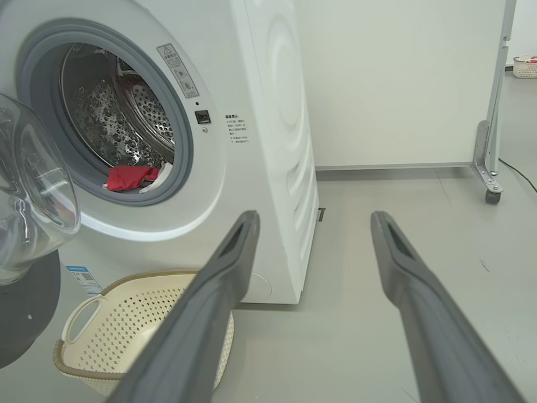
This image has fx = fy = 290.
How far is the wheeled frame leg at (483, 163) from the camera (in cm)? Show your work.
Physical span ≈ 26.1 cm
Edges: (477, 130), (491, 203)
Span in pixels = √((491 − 477)² + (203 − 130)²) = 74 px
Distance = focal length × physical span / span in pixels = 290 × 26.1 / 74 = 102.3 cm
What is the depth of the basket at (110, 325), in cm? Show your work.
Physical span ≈ 23.9 cm
Edges: (73, 377), (149, 273)
Span in pixels = √((149 − 73)² + (377 − 273)²) = 129 px
Distance = focal length × physical span / span in pixels = 290 × 23.9 / 129 = 53.7 cm
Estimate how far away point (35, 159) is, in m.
0.377
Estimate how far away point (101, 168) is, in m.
0.595
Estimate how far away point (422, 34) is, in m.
0.835
